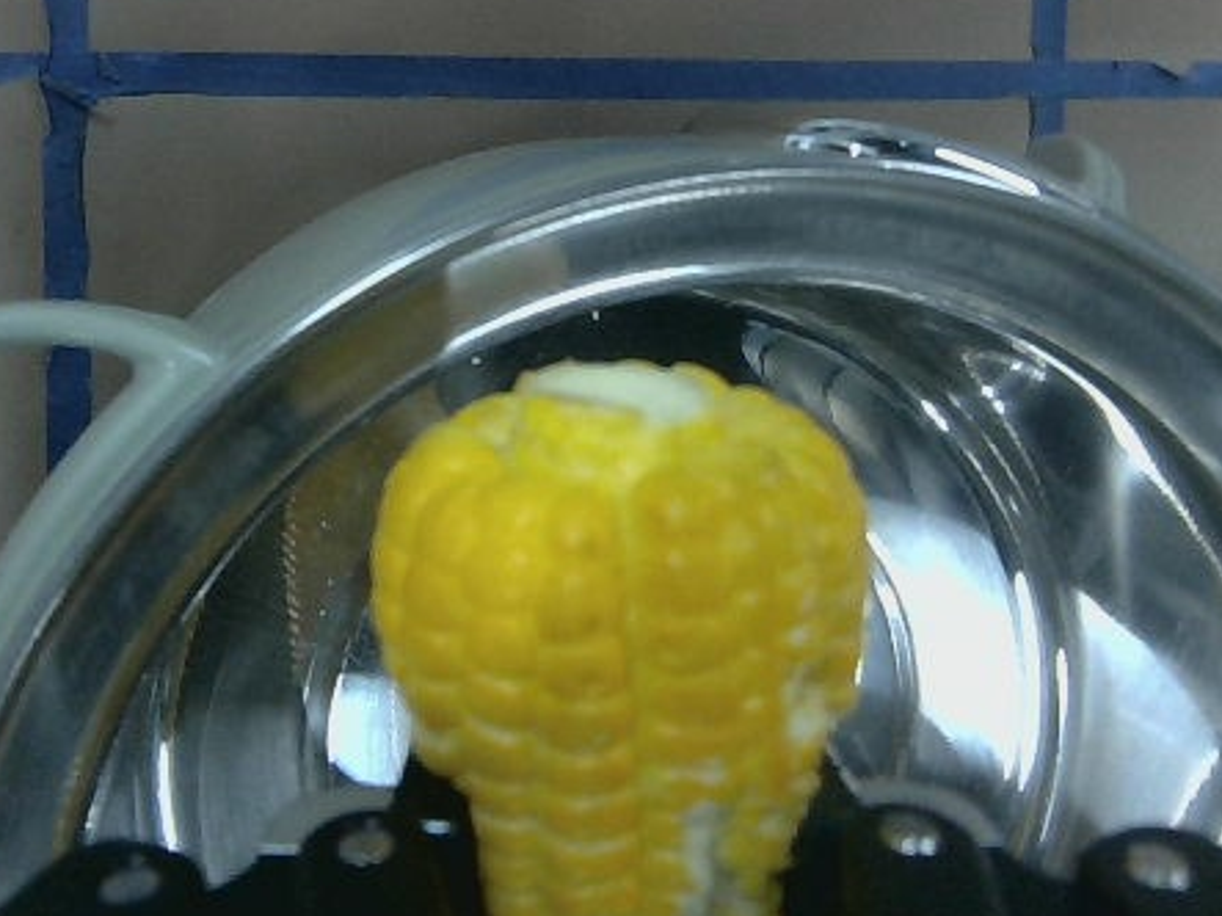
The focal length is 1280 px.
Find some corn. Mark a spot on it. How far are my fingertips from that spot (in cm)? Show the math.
Where the fingertips would meet: at (600, 731), depth ≈ 16.0 cm
Corn: at (619, 555), depth ≈ 11.1 cm
Ahead = object depth - fingertip depth = 11.1 - 16.0 = -4.9 cm
Right of the fingertips ≈ -0.2 cm
Down from the fingertips ≈ -3.3 cm
Distance = sqrt(ahead^2 + right^2 + down^2) = sqrt((-4.9)^2 + (-0.2)^2 + (-3.3)^2) = 5.9 cm
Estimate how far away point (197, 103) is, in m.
0.290
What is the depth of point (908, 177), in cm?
18.2
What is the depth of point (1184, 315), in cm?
19.6
